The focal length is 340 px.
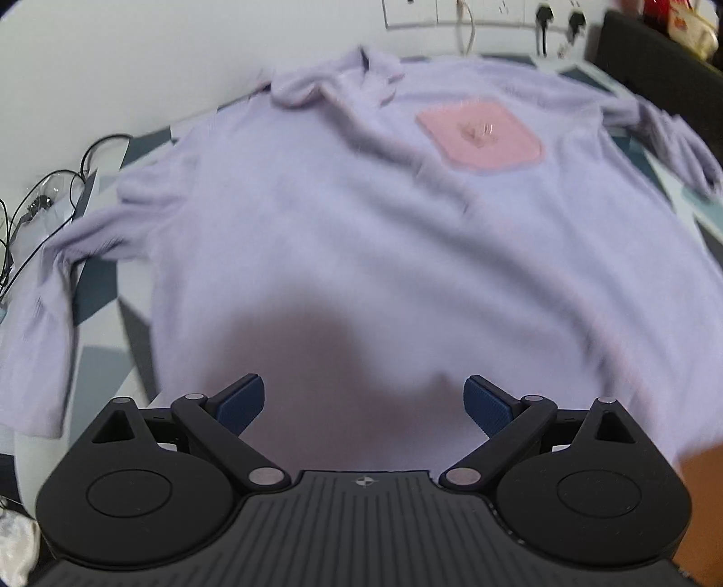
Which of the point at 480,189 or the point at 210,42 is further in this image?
the point at 210,42

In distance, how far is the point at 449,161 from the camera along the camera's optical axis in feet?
0.914

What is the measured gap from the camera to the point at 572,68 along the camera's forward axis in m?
0.391

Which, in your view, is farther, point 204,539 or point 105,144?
point 105,144

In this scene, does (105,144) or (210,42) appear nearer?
(210,42)

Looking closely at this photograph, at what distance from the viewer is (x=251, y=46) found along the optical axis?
36.6cm

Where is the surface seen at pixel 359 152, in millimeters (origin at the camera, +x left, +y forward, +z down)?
(2, 303, -144)

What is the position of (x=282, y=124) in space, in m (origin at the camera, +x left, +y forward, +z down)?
(0.096, 0.357, -0.214)

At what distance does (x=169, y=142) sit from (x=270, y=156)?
238 mm

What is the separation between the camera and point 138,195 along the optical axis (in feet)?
1.036

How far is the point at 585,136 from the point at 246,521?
39.4 cm

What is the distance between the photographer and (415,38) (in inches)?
15.52

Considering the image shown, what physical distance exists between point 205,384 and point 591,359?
0.838ft

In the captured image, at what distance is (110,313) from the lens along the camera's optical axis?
10.32 inches

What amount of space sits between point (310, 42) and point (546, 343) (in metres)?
0.491

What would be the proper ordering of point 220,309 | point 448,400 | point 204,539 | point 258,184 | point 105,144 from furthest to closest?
point 105,144, point 258,184, point 220,309, point 448,400, point 204,539

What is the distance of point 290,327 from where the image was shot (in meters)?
0.218

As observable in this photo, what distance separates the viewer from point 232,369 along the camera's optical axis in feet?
0.676

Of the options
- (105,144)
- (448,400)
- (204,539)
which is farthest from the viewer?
(105,144)

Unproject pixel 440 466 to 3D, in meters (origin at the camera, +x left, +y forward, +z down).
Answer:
(-0.043, 0.164, 0.090)

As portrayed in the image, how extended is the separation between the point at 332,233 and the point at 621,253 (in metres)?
0.237

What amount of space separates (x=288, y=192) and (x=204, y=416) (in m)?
0.246

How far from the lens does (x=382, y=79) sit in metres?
0.359
